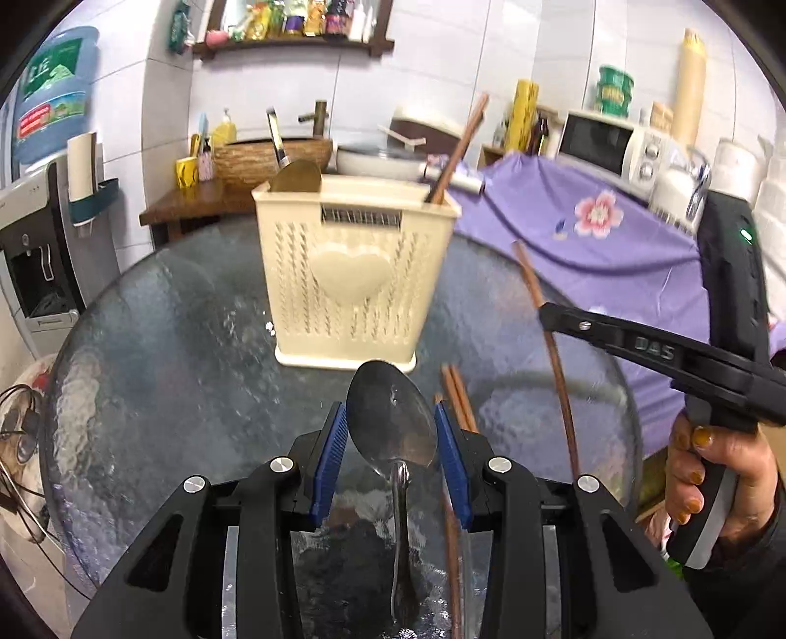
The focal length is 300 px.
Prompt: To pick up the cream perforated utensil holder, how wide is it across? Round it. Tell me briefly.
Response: Something like 0.13 meters.

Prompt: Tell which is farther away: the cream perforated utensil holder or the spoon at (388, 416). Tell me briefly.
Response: That would be the cream perforated utensil holder.

